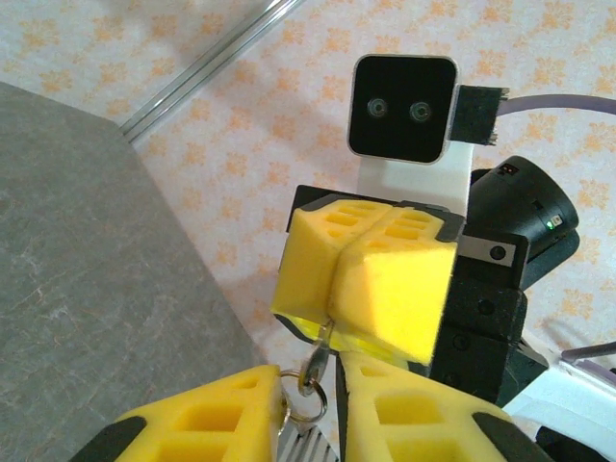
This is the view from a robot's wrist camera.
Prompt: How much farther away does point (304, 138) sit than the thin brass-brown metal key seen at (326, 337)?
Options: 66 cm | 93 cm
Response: 66 cm

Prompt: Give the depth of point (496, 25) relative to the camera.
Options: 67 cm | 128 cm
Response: 67 cm

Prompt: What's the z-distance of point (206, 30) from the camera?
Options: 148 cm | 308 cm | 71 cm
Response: 71 cm

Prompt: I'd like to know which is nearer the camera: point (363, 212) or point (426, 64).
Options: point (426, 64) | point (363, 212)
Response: point (363, 212)

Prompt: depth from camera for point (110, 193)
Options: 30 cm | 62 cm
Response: 62 cm

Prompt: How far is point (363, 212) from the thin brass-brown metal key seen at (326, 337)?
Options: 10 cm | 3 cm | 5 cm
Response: 5 cm

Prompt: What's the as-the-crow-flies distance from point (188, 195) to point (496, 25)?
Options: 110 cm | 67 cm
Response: 67 cm

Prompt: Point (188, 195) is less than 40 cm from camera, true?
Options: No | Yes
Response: No

